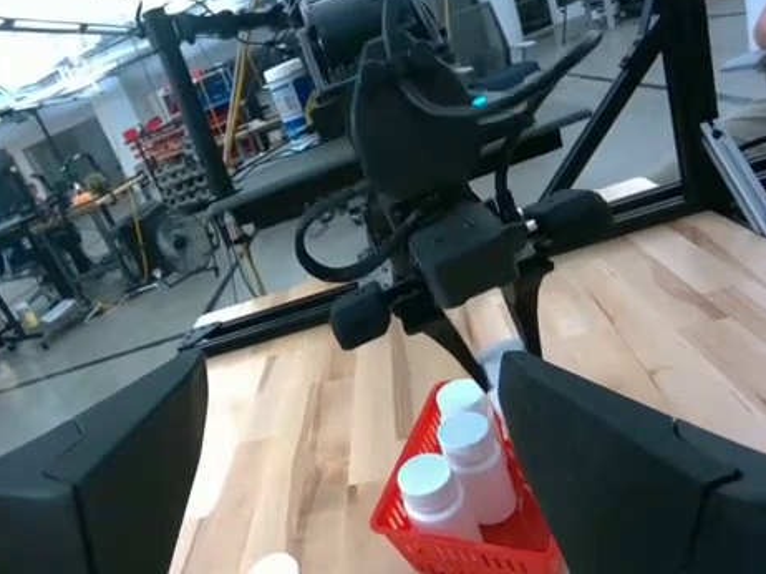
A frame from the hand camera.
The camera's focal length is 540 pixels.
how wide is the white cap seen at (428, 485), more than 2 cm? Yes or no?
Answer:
yes
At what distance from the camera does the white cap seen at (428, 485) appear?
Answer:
Looks like 33.3 cm.
